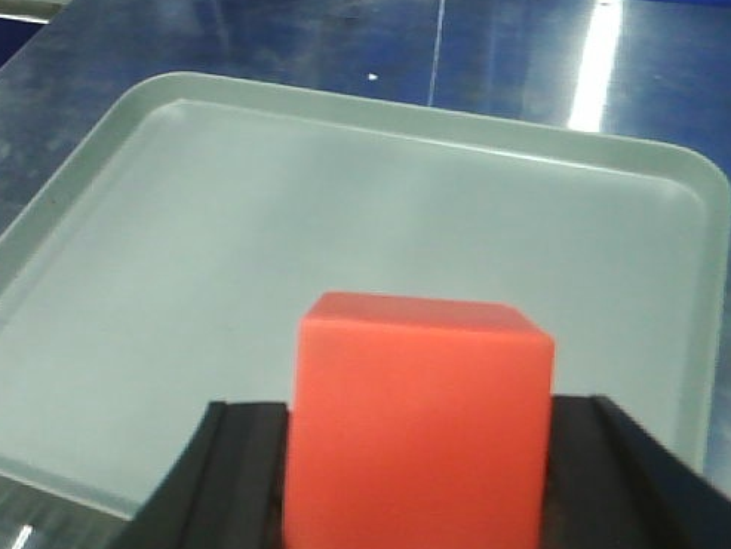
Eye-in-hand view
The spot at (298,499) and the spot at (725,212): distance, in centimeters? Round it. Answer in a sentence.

The distance from the spot at (298,499) to the spot at (725,212) is 29 cm.

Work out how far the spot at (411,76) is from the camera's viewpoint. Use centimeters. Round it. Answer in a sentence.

The spot at (411,76) sits 43 cm from the camera.

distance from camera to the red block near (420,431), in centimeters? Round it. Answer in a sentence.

Looking through the camera, the red block near (420,431) is about 9 cm away.

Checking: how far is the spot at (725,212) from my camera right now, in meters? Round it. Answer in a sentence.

The z-distance from the camera to the spot at (725,212) is 0.32 m.

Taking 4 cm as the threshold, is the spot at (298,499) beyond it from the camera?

Yes.

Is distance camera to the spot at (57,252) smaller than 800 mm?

Yes.

